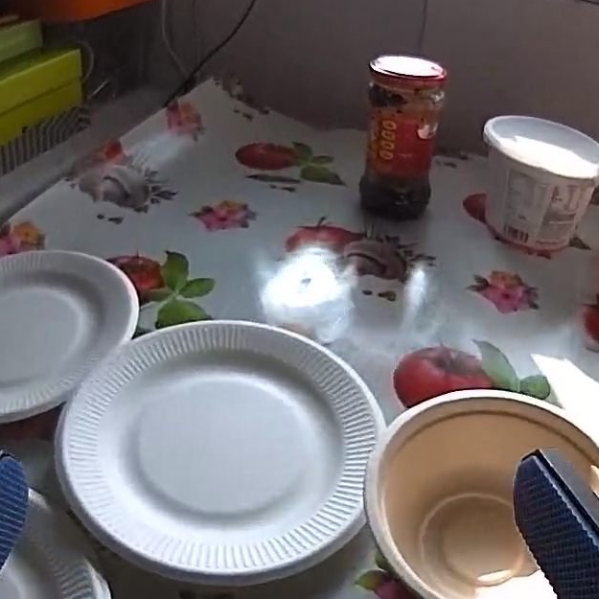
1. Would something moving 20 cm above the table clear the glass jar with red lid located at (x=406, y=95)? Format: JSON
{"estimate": true}
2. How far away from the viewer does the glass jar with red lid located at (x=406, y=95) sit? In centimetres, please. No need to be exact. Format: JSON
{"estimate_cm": 45}
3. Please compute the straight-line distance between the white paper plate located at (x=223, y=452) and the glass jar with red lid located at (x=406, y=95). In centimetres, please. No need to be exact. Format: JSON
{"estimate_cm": 31}
